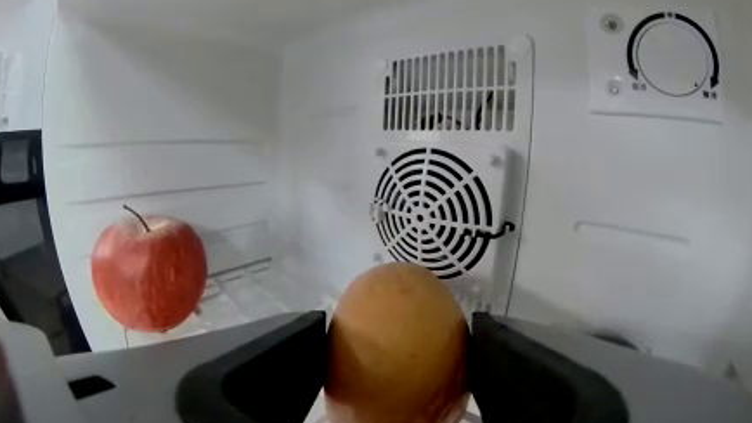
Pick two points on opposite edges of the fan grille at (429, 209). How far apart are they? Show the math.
Real span ~ 7.8 cm
Edge pixels: (386, 166), (480, 260)
Span in the image = sqrt((480 - 386)**2 + (260 - 166)**2) = 133 px
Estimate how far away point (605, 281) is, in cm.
9.6
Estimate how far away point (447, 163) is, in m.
0.137
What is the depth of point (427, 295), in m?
0.092
